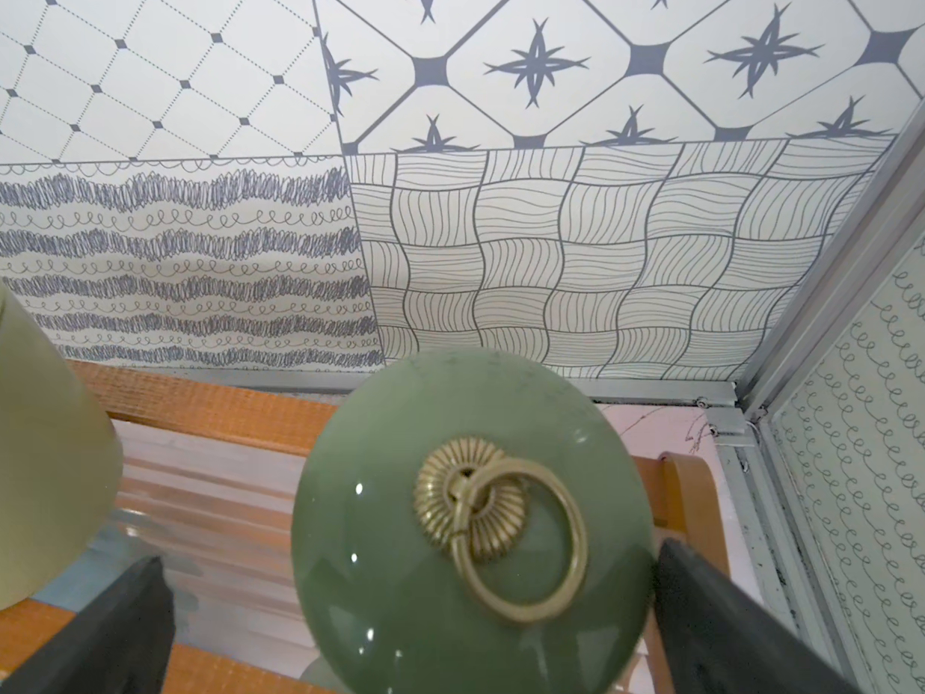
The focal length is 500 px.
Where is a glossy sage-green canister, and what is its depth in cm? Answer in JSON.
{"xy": [478, 672], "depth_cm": 8.4}
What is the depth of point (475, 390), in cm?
10.8
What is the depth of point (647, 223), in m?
0.400
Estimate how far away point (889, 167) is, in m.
0.342
